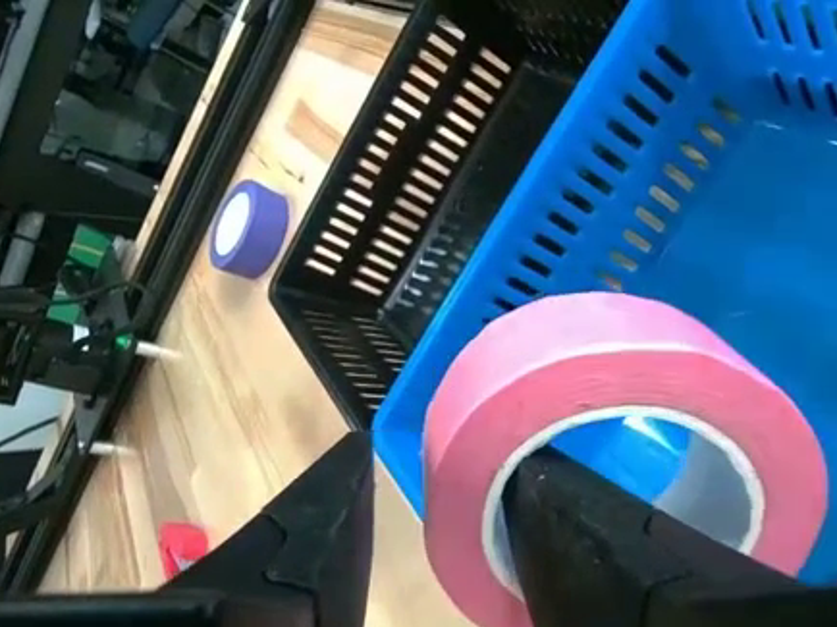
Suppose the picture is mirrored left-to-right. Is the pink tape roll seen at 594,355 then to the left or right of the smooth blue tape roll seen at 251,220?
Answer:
left
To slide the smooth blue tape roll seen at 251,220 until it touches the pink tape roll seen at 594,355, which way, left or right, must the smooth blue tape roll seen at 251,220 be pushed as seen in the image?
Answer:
right
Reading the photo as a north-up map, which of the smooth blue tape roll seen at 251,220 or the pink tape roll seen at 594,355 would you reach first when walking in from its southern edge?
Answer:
the pink tape roll
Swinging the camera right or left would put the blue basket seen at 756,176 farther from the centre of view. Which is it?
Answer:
left
